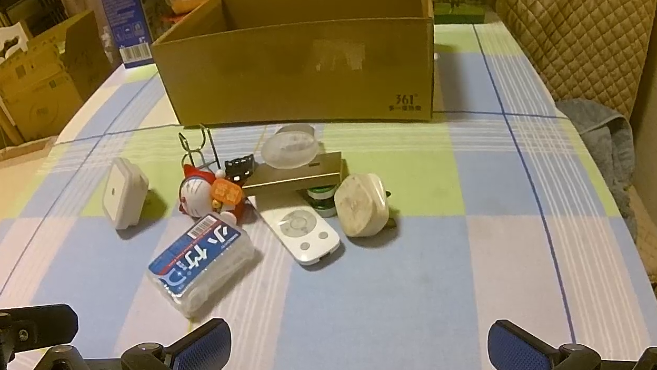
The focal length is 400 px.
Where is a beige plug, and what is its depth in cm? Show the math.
Position in the image: (361, 205)
Edges: (359, 173), (365, 237)
Size in pixels = √((365 - 359)² + (237 - 173)²) = 64 px
Physical size ≈ 5.2 cm
Distance from the camera = focal length × physical size / size in pixels = 400 × 5.2 / 64 = 32.5 cm
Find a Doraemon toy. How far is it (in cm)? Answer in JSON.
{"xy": [198, 192], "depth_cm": 33.8}
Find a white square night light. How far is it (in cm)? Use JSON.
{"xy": [123, 192], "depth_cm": 33.7}
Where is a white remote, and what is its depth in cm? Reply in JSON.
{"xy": [303, 235], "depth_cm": 32.5}
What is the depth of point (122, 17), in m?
0.574
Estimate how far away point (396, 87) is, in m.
0.411
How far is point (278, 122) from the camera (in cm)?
47.2
